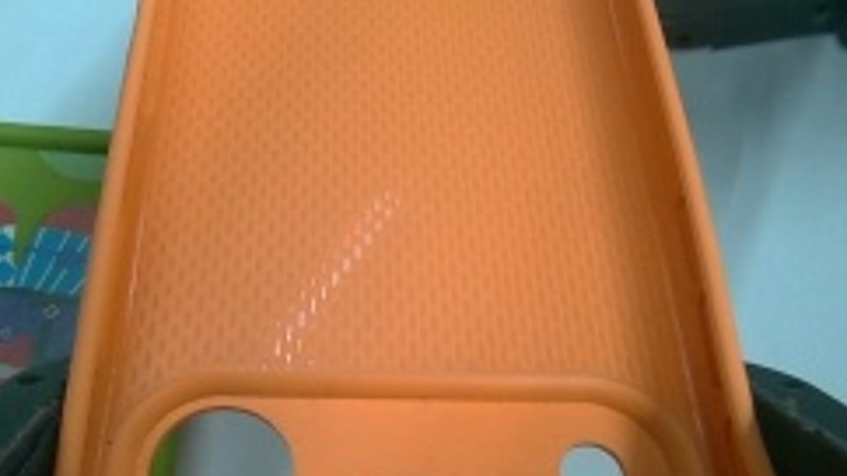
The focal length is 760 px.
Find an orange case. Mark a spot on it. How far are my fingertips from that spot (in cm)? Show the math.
Where the fingertips would meet: at (393, 400), depth: about 11.4 cm
Orange case: at (407, 264), depth: about 9.1 cm
Ahead = object depth - fingertip depth = 9.1 - 11.4 = -2.3 cm
Right of the fingertips: about 0.0 cm
Down from the fingertips: about -1.8 cm
Straight-line distance = sqrt(ahead^2 + right^2 + down^2) = sqrt((-2.3)^2 + 0.0^2 + (-1.8)^2) = 2.9 cm
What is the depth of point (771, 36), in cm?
16.7
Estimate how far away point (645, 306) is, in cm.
8.8
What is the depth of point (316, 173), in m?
0.10
